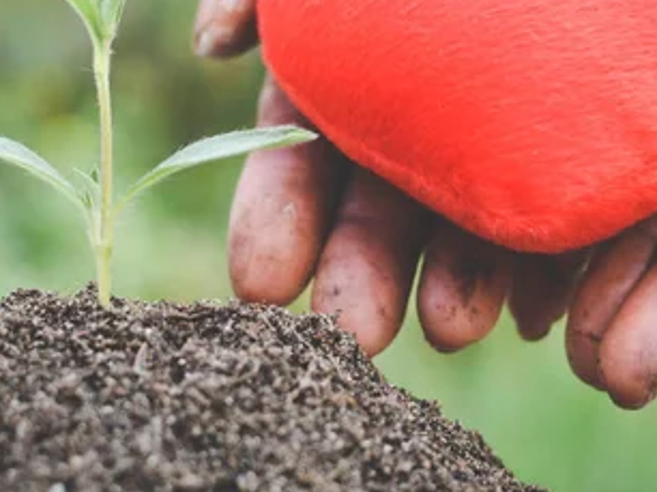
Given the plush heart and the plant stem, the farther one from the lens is the plush heart.
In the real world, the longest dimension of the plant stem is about 5.2 cm.
